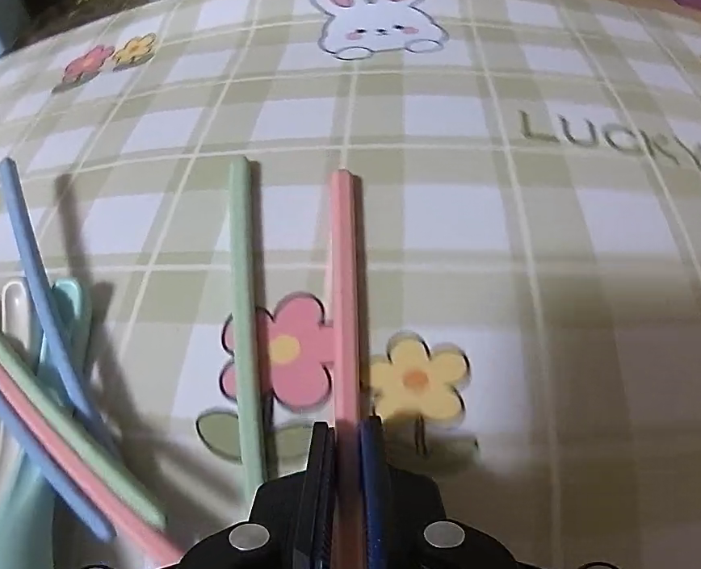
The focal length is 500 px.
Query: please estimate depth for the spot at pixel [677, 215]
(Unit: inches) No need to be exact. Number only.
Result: 6
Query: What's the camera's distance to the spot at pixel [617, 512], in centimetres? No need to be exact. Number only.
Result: 11
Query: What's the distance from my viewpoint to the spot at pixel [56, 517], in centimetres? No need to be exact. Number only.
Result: 12
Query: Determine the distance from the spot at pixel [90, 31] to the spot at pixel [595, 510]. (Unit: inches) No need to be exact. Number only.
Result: 17
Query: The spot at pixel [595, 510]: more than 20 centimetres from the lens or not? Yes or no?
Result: No
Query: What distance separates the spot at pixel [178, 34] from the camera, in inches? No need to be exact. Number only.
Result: 11
